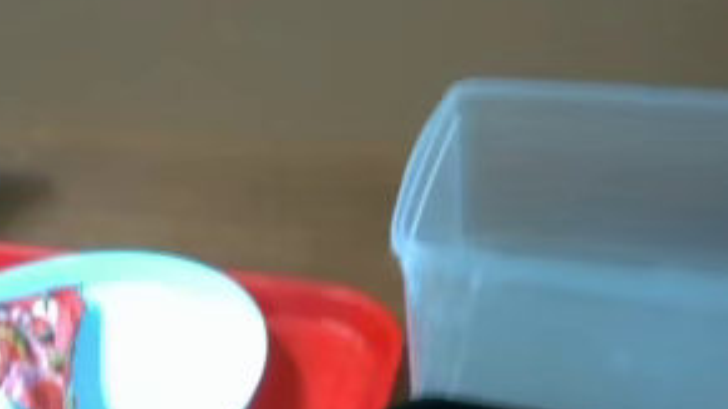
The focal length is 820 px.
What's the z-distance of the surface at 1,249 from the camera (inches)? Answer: 18.0 in
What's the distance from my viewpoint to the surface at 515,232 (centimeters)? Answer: 45.9 cm
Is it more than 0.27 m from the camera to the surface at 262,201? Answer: yes
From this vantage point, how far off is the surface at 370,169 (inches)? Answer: 23.0 in
